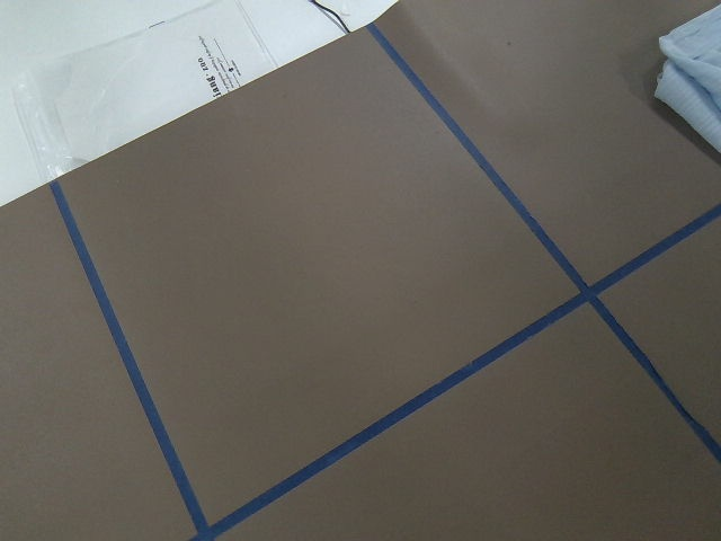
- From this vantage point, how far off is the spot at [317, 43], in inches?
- I'd estimate 29.7in.
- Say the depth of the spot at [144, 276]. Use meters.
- I'd estimate 0.520m.
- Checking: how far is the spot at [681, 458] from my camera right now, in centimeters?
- I'd say 43.8cm.
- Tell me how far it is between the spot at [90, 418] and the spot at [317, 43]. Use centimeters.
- The distance is about 57.0cm.
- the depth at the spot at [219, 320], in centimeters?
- I'd say 50.0cm.
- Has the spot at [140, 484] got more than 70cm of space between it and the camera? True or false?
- False
